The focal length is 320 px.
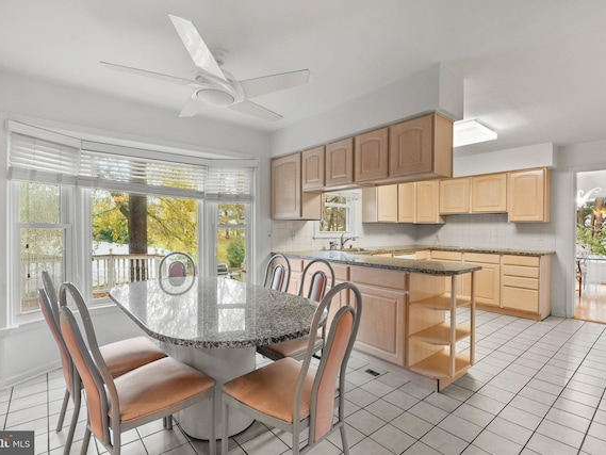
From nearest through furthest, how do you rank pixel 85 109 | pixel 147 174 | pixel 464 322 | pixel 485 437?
pixel 485 437
pixel 85 109
pixel 147 174
pixel 464 322

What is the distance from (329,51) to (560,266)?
4.68 metres

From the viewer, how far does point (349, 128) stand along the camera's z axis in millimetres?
3133

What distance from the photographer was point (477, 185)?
5.21m

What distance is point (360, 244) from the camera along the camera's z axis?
519 centimetres

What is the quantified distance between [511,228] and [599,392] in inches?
125

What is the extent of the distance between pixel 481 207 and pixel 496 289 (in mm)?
1320

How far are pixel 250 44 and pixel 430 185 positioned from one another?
456cm

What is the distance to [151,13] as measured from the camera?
5.93 feet

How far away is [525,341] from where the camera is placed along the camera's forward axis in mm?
3559

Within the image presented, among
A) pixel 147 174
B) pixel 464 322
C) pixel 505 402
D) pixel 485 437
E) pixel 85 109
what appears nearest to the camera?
pixel 485 437

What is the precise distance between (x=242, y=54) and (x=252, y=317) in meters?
1.80

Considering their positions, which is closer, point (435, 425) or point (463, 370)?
point (435, 425)

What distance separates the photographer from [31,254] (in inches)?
106

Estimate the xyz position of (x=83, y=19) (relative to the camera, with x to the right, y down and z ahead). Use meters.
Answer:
(-1.30, -1.23, 1.87)

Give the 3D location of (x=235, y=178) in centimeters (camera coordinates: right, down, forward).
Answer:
(-85, -62, 398)

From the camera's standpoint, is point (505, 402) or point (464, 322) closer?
point (505, 402)

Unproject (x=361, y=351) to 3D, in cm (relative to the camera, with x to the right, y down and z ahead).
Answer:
(56, 118, 303)

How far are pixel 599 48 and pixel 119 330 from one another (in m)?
4.59

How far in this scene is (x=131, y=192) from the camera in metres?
3.33

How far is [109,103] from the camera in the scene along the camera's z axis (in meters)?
2.97

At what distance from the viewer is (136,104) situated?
10.3ft

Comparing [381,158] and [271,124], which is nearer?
[381,158]
